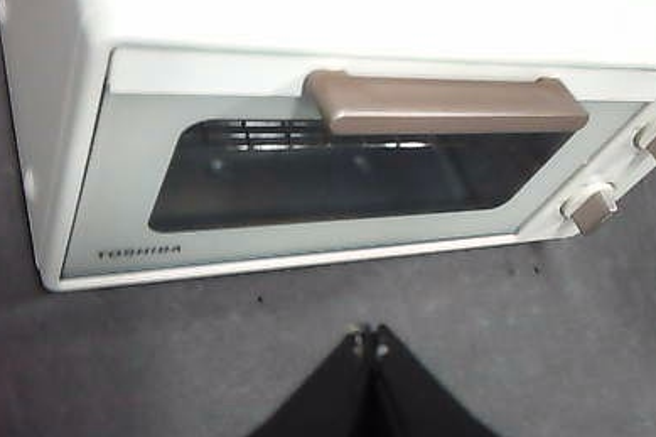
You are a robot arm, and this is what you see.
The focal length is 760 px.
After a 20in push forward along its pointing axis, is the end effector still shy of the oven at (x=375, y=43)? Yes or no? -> No.
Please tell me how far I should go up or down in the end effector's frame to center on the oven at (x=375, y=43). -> Up by 0.9in.
